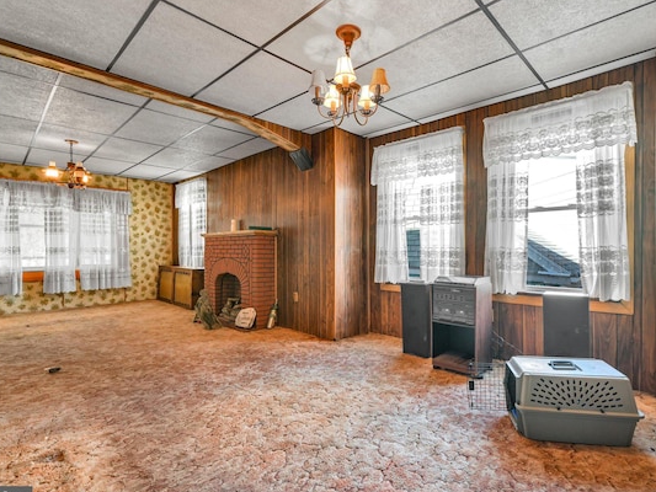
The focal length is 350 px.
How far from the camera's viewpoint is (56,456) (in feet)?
6.24

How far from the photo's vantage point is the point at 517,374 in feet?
6.71

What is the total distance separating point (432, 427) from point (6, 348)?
4654 mm

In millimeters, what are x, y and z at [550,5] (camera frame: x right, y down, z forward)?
(1350, -1453, 2093)

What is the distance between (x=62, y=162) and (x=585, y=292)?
7.59 metres

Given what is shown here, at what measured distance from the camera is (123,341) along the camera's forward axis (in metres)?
4.31

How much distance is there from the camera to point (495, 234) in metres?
3.40

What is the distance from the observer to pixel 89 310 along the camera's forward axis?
21.3 feet

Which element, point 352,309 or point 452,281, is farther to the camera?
point 352,309

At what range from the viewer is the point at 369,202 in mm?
4664

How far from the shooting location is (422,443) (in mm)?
1968

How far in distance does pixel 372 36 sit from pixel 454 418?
2632 mm

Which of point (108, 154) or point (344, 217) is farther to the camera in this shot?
point (108, 154)

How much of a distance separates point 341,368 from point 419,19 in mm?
2811

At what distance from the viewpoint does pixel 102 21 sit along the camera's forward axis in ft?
7.68

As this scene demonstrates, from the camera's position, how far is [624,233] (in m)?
2.69

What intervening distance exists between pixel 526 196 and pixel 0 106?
531 cm

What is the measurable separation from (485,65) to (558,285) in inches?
81.6

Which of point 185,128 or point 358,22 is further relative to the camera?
point 185,128

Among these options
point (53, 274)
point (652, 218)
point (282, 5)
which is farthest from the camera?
point (53, 274)

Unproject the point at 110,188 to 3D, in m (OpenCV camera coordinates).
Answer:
(-4.28, -1.12, 7.11)

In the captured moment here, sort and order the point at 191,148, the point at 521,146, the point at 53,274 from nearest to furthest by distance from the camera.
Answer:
the point at 521,146 → the point at 191,148 → the point at 53,274

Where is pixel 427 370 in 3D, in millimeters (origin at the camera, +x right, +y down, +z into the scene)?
(912, 1139, 3140)
